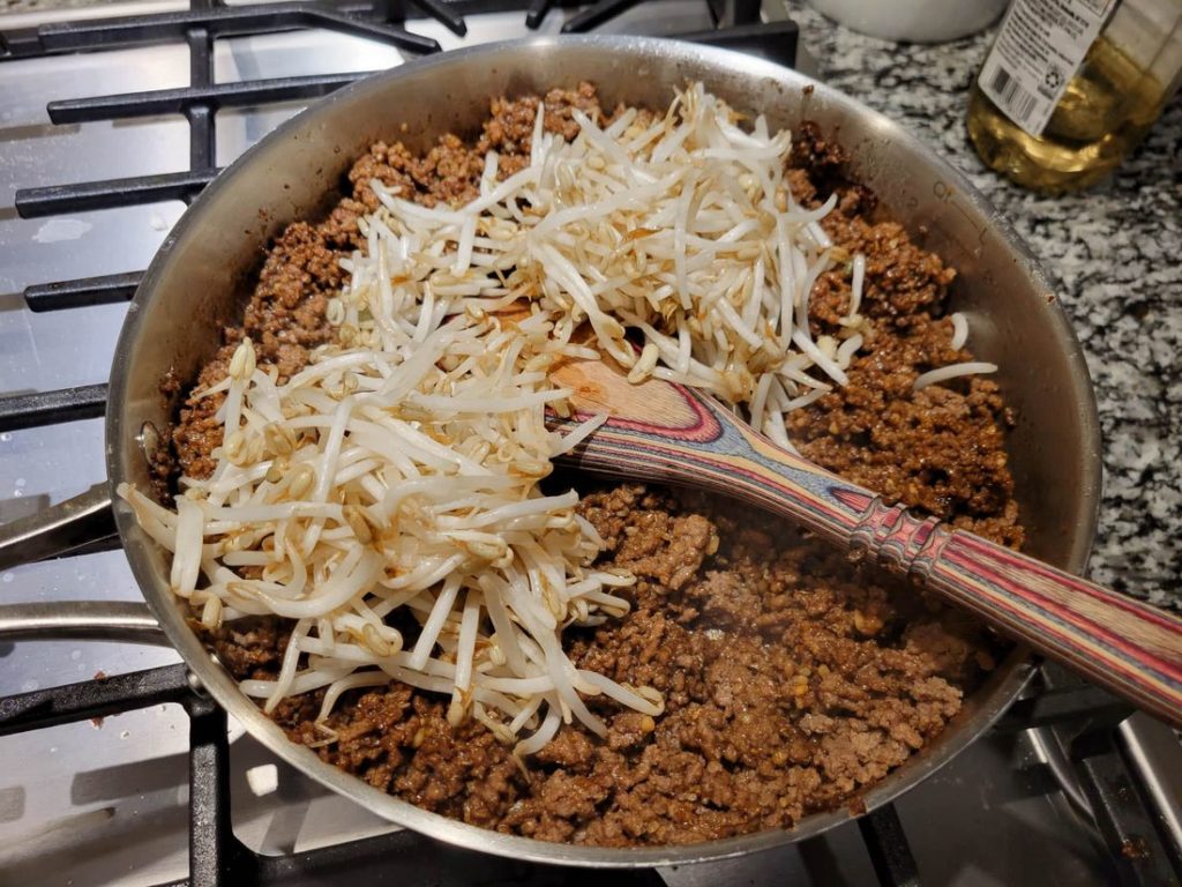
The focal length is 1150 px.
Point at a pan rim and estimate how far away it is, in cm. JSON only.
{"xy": [447, 824], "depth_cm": 33.8}
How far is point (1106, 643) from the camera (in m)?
0.325
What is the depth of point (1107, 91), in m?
0.479
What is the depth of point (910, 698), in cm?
38.8
